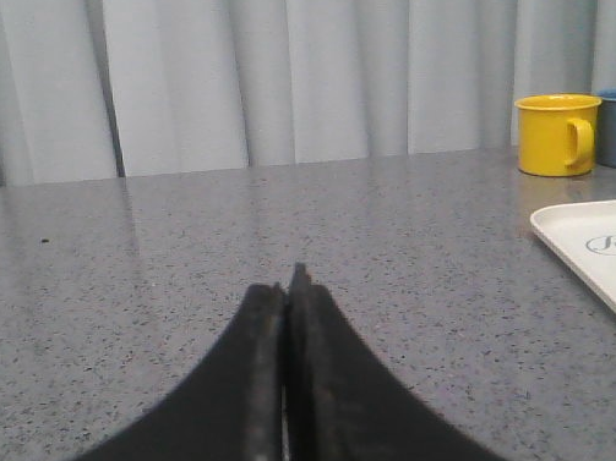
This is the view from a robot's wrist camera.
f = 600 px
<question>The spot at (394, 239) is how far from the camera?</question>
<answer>Depth: 462 millimetres.</answer>
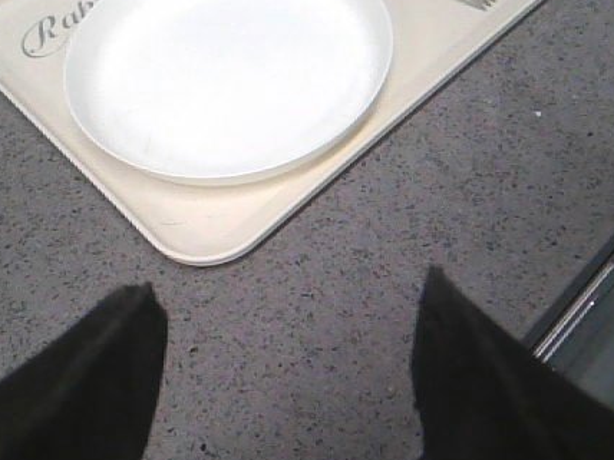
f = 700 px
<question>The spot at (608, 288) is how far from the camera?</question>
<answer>Depth: 336 millimetres.</answer>
